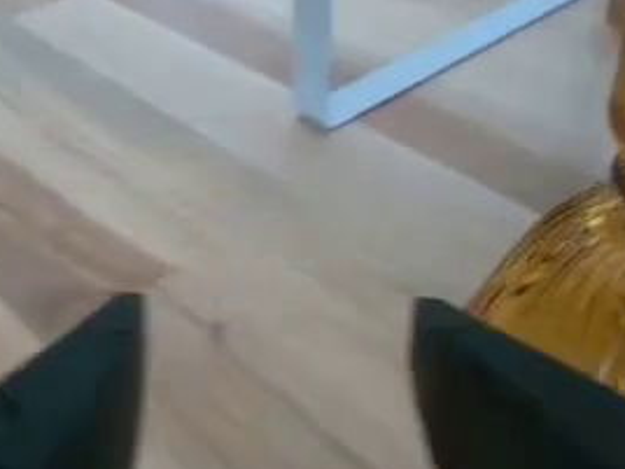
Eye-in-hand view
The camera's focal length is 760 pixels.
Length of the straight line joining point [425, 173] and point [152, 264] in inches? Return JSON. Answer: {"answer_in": 3.5}
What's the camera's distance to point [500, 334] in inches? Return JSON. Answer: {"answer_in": 3.8}
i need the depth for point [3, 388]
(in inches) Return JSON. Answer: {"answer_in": 2.8}
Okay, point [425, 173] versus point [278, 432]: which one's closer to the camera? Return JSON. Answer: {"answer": "point [278, 432]"}
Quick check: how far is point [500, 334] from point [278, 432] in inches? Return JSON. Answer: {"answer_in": 3.1}
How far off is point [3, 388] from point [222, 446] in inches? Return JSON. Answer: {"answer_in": 3.6}
